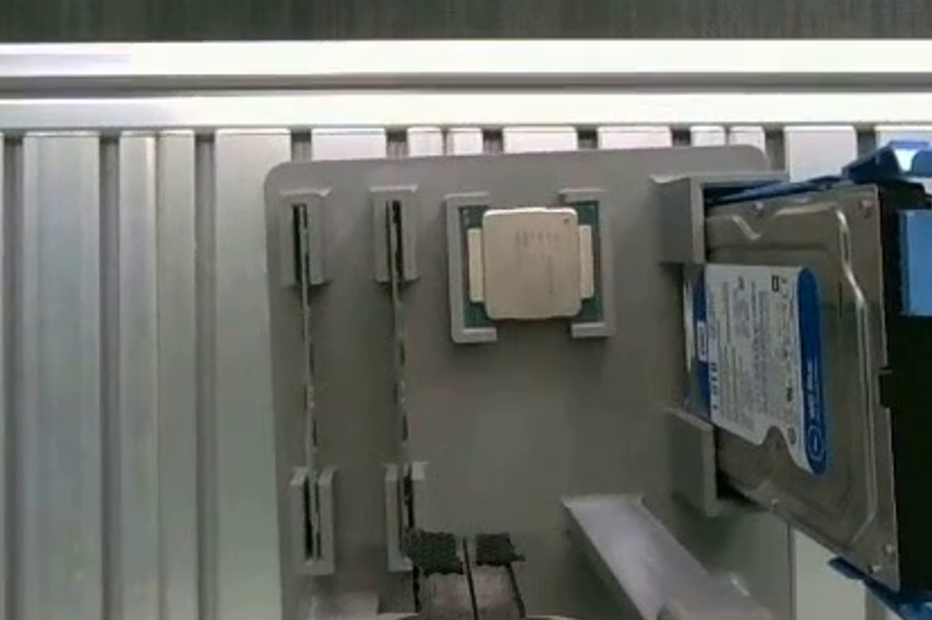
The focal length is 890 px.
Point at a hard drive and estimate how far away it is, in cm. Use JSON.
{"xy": [833, 393], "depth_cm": 23.9}
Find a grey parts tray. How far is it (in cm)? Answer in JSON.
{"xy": [432, 411], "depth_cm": 35.9}
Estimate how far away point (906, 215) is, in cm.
21.2
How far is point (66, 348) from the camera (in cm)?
36.5
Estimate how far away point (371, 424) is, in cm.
35.8
